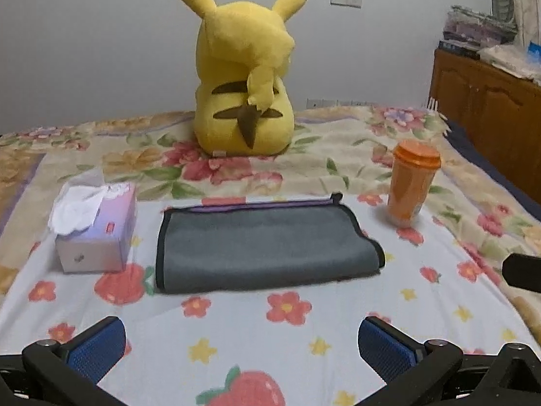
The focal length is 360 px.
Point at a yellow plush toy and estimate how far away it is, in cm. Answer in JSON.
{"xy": [246, 94], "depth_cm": 74.8}
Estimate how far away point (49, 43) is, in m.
1.403
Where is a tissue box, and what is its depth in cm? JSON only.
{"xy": [95, 225], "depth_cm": 44.6}
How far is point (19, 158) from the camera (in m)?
0.757
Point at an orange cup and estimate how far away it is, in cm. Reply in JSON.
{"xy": [412, 189], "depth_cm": 53.3}
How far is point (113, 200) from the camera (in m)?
0.502
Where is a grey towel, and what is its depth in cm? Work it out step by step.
Pixel: (266, 247)
Edge pixels: (156, 254), (367, 236)
Span in pixels = √((367 − 156)² + (254 − 236)²) = 212 px
Real span ≈ 30.6 cm
Depth = focal length × real span / span in pixels = 360 × 30.6 / 212 = 52.0 cm
